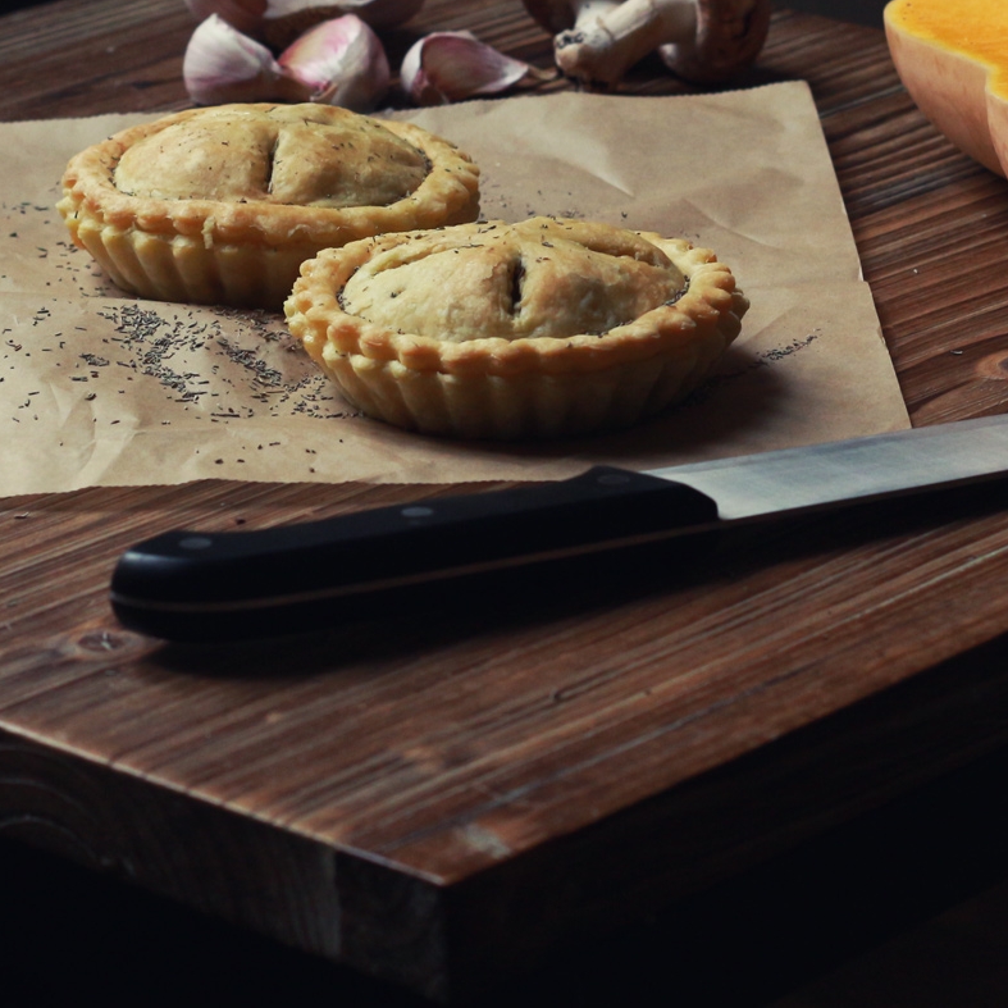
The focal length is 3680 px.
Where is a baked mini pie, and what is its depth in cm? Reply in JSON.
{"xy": [514, 323], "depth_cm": 84.0}
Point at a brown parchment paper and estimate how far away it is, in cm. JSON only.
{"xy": [238, 390], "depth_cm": 86.3}
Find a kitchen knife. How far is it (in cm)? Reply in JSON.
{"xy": [648, 507], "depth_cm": 75.8}
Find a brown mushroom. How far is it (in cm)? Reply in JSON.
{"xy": [678, 13], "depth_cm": 106.1}
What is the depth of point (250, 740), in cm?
71.0
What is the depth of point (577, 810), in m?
0.69
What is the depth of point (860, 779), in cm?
72.6
